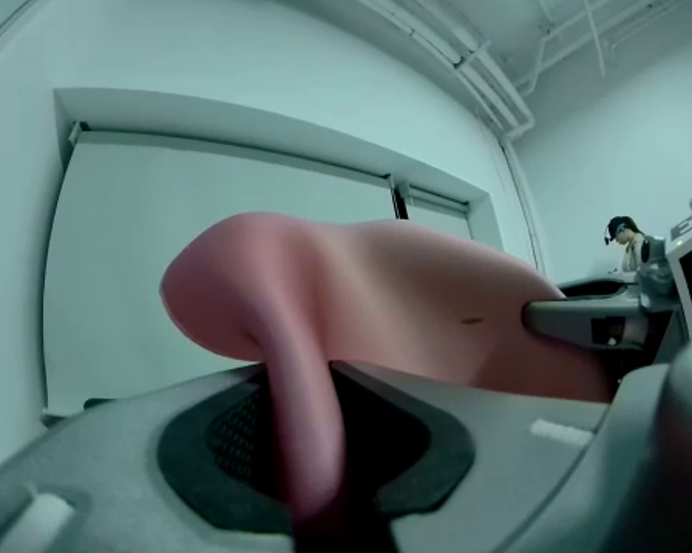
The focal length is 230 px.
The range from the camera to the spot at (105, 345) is 15.8in.
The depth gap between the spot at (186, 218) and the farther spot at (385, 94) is 17.4in.
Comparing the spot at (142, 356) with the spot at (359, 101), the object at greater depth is the spot at (359, 101).
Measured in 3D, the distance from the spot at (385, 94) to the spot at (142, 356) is 57.6in.
